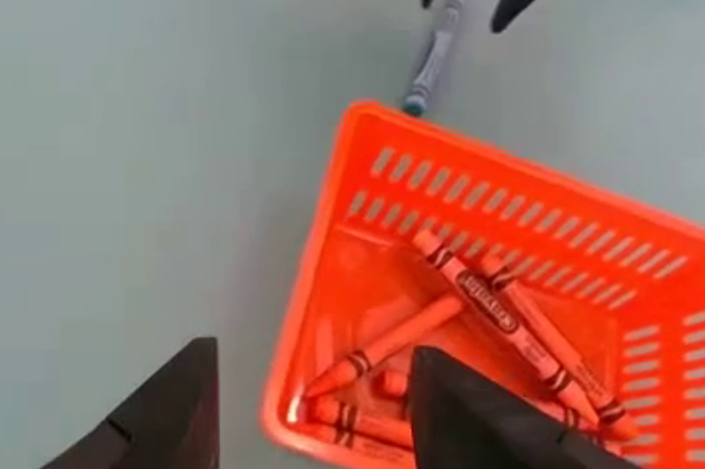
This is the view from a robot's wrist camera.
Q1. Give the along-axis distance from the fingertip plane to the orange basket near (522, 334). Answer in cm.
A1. 11.1 cm along the approach axis.

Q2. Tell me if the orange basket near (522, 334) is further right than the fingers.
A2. yep

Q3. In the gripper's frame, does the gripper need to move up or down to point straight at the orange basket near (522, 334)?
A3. You'd move down.

